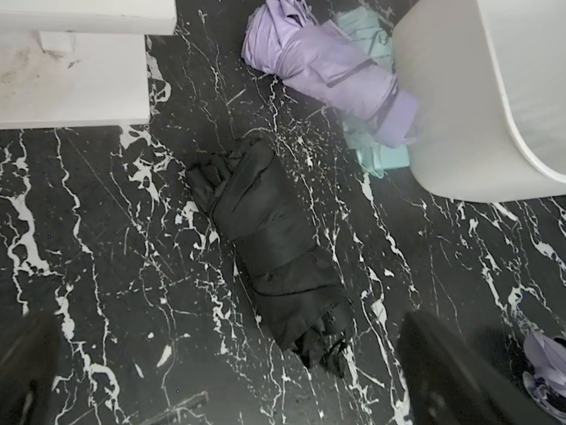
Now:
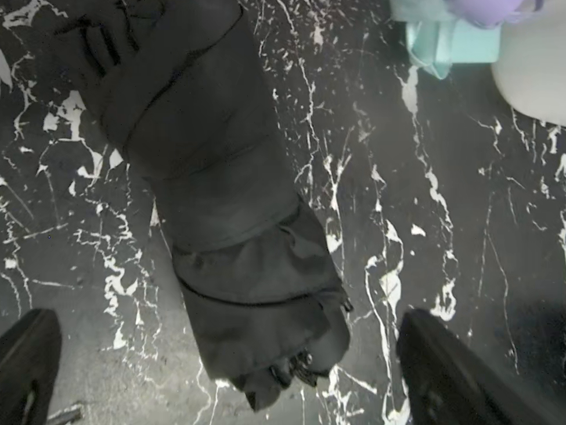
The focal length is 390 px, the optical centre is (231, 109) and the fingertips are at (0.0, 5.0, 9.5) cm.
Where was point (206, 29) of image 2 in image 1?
[262, 160]
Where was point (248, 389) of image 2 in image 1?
[304, 348]
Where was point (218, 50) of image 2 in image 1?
[269, 169]
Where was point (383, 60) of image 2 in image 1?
[347, 171]
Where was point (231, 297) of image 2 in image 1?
[289, 290]
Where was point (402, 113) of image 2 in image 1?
[365, 200]
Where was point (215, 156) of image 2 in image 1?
[273, 219]
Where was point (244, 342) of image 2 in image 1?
[299, 314]
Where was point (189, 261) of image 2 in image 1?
[264, 278]
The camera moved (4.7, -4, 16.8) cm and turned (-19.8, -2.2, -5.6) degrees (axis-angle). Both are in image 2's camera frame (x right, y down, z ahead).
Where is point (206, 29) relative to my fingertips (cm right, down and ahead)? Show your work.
Match in image 1: (262, 160)
Lens distortion: small
With the camera's turn undone = (262, 160) rotated by (19.8, 2.2, 5.6) degrees = (279, 27)
Parallax in x = 279 - 206 = 73 px
Pixels from centre = 279 - 231 = 48 px
Depth = (focal length * move right - pixels from centre * move ahead) / parallax = (390 * 4.7 - 48 * 16.8) / 73 = (1833 - 806.4) / 73 = 1026.6 / 73 = 14.1 cm
Right of the camera ≈ -0.9 cm
Down from the camera ≈ -2.7 cm
From the fingertips = (right, down, depth) - fingertips = (-0.9, -2.7, 14.1) - (0.0, 5.0, 9.5) = (-0.9, -7.7, 4.6) cm
Would closing now pinch that exact spot? no
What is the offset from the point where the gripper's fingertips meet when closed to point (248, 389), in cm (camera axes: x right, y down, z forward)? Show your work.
Match in image 1: (304, 348)
Lens distortion: small
With the camera's turn undone = (304, 348) rotated by (19.8, 2.2, 5.6) degrees = (294, 196)
Parallax in y = 196 - 389 = -193 px
Pixels from centre = 196 - 109 = 87 px
Depth = (focal length * move down - pixels from centre * move ahead) / parallax = (390 * (-4) - 87 * 16.8) / (-193) = (-1560 - 1461.6) / (-193) = -3021.6 / (-193) = 15.7 cm
Right of the camera ≈ 0.7 cm
Down from the camera ≈ 10.6 cm
From the fingertips = (right, down, depth) - fingertips = (0.7, 10.6, 15.7) - (0.0, 5.0, 9.5) = (0.7, 5.6, 6.2) cm
Would closing now pinch that exact spot? no
